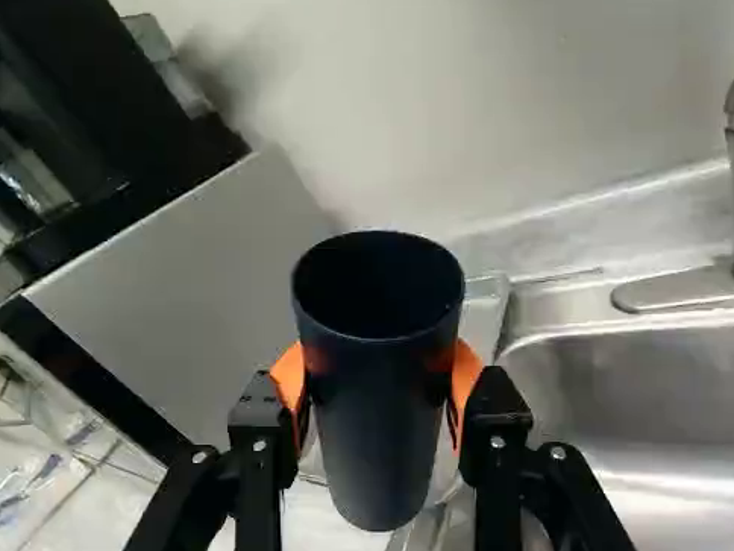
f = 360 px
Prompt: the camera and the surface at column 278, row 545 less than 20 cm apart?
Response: yep

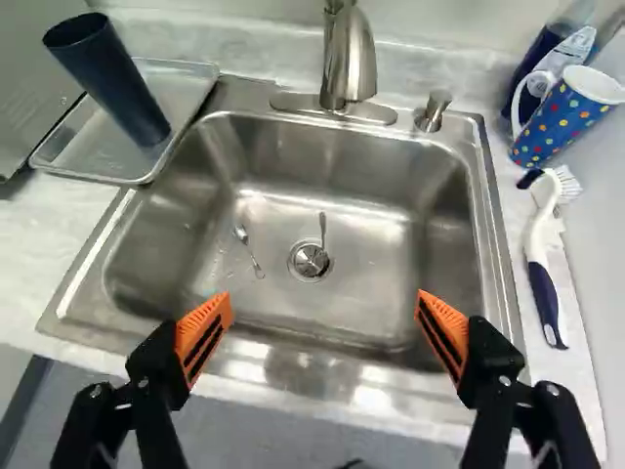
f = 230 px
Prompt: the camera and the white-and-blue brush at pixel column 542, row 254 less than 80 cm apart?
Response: yep

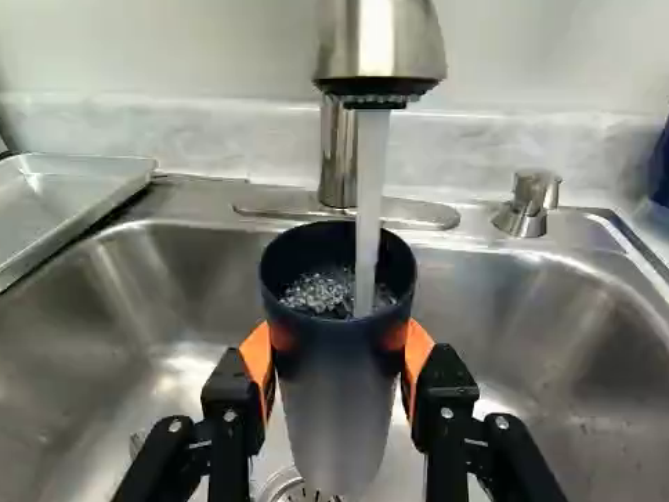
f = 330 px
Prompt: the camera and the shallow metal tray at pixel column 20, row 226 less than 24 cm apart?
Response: nope

